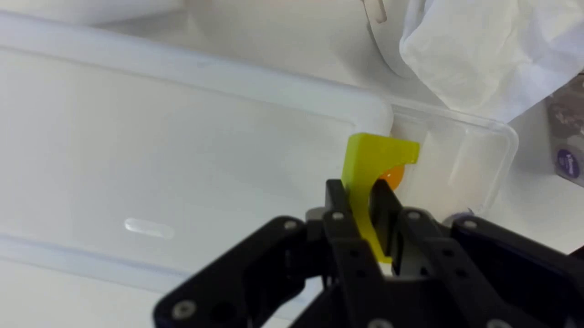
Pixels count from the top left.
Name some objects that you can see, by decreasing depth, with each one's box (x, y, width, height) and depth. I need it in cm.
white plastic bag: [400, 0, 184, 122]; 27.3 cm
clear plastic container: [0, 13, 517, 279]; 25.8 cm

